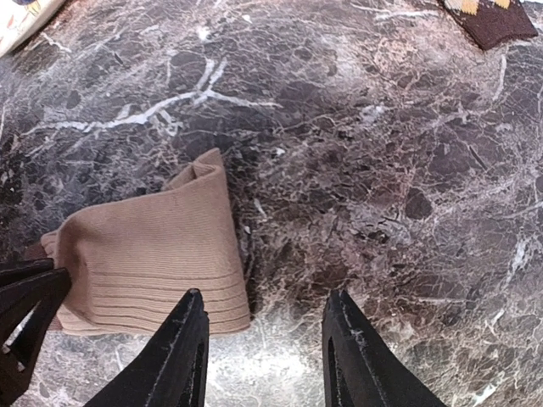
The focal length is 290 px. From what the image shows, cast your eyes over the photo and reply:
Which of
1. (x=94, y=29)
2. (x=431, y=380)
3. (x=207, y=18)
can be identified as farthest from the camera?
(x=94, y=29)

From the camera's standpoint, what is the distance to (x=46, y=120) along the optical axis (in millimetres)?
190

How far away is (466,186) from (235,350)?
0.158 metres

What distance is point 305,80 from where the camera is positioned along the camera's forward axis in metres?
0.154

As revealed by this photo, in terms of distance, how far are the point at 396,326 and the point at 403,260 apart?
36 millimetres

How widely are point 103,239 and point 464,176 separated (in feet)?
0.682

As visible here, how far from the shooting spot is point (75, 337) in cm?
17.0

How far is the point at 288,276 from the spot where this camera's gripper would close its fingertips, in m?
0.069

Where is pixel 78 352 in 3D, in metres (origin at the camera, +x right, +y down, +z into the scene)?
(-0.139, 0.111, 0.169)

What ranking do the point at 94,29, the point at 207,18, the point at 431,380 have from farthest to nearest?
the point at 94,29 → the point at 207,18 → the point at 431,380

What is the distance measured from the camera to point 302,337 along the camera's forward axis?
0.472ft

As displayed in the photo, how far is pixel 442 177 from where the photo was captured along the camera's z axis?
137 mm

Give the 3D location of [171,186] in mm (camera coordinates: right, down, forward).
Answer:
(-47, -9, 145)

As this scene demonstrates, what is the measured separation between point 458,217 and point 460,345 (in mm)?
75

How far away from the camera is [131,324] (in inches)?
5.86

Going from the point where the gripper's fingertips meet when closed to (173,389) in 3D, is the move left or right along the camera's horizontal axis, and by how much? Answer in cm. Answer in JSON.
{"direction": "left", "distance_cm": 2.0}

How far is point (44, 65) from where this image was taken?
0.199 meters

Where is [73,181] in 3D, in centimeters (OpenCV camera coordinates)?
(-13.6, -1.6, 17.8)

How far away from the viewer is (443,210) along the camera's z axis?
136 mm

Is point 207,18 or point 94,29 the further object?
point 94,29

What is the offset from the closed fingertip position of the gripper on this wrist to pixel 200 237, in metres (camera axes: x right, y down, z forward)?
(-0.031, -0.014, 0.054)

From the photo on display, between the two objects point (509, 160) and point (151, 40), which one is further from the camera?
point (151, 40)

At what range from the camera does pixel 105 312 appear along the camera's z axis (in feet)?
0.495

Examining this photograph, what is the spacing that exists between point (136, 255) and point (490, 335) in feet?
0.691

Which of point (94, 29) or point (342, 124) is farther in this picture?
point (94, 29)

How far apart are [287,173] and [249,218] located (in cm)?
3.1

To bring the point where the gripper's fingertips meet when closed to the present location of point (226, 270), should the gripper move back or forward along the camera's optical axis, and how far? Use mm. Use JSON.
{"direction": "forward", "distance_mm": 54}
